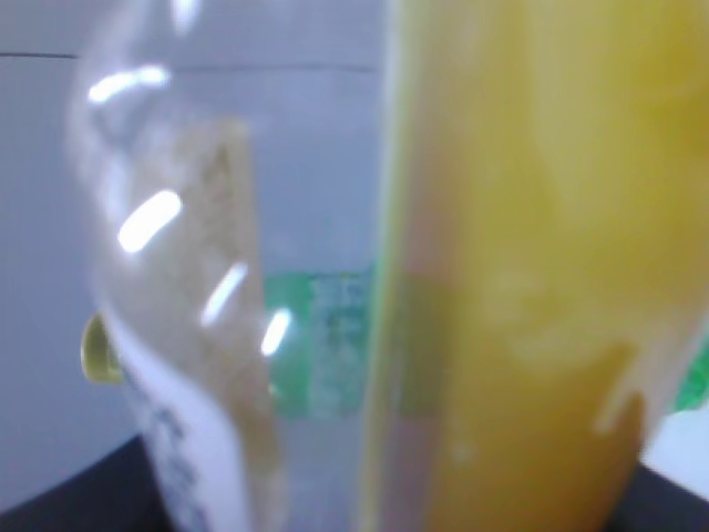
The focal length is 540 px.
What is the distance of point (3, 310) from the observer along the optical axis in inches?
10.78

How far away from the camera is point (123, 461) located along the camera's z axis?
7.7 cm

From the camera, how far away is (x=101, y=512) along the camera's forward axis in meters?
0.064

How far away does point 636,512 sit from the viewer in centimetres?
6.4

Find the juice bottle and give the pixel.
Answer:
[334, 289]

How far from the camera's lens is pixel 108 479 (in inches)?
2.86
